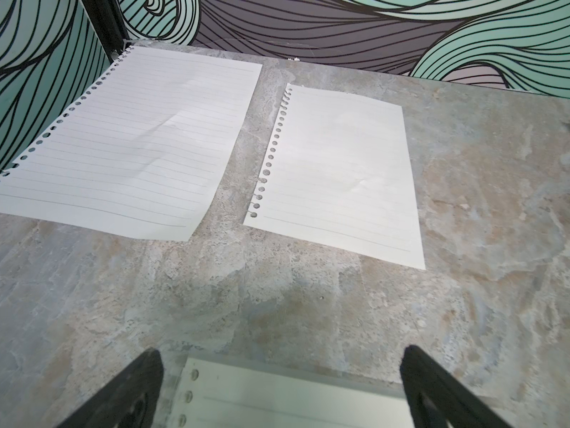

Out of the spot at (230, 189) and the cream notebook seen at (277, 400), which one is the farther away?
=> the spot at (230, 189)
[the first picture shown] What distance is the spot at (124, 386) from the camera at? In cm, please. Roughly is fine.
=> about 7 centimetres
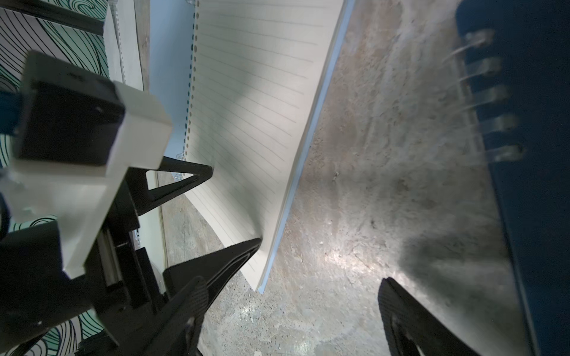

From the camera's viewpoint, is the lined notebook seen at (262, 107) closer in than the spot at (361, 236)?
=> no
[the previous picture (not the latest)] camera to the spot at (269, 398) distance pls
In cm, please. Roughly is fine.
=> about 13 centimetres
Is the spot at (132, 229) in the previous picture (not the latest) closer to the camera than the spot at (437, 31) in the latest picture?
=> no
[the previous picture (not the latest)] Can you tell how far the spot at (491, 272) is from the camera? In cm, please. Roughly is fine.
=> about 19 centimetres
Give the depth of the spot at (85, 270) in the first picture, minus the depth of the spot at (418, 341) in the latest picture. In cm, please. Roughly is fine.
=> 9 centimetres
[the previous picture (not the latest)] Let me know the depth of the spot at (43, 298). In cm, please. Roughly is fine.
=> about 15 centimetres
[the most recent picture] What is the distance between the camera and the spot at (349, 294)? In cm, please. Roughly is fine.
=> about 13 centimetres
